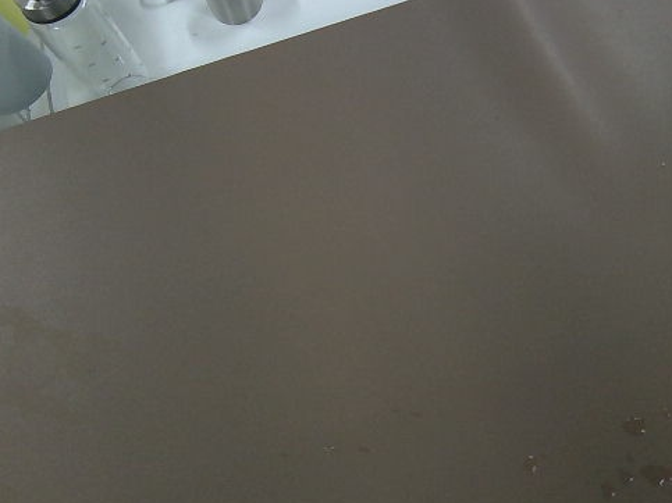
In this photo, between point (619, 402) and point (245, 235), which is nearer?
point (619, 402)

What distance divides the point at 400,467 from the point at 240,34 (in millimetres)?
471

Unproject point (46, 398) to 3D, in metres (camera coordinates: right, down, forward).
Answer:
(-0.206, 0.104, 0.476)

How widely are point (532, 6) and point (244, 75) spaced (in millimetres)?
245

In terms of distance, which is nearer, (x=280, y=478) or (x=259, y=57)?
(x=280, y=478)

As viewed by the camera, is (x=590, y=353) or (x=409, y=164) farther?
(x=409, y=164)

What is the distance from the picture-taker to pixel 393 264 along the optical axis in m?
0.470

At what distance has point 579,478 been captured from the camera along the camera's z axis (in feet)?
1.339

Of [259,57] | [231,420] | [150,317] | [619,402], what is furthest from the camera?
[259,57]

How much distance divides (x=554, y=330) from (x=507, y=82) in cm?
19.9

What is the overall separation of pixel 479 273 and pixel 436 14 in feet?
0.745

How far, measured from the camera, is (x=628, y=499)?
1.313 feet

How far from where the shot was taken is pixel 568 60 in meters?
0.502

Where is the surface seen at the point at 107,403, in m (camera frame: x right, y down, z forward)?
(-0.160, 0.107, 0.468)

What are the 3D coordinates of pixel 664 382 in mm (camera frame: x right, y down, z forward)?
(215, 86, 418)

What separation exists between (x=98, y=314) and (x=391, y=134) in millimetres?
260

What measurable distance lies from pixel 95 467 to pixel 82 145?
25.3 cm

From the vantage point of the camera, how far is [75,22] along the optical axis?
53.7cm

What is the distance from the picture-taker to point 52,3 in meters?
0.519

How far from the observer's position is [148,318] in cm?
48.4

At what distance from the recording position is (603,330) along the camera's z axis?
17.09 inches

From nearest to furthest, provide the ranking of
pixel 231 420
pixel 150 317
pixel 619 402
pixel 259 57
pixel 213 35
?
1. pixel 619 402
2. pixel 231 420
3. pixel 150 317
4. pixel 259 57
5. pixel 213 35

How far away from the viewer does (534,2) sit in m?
0.520
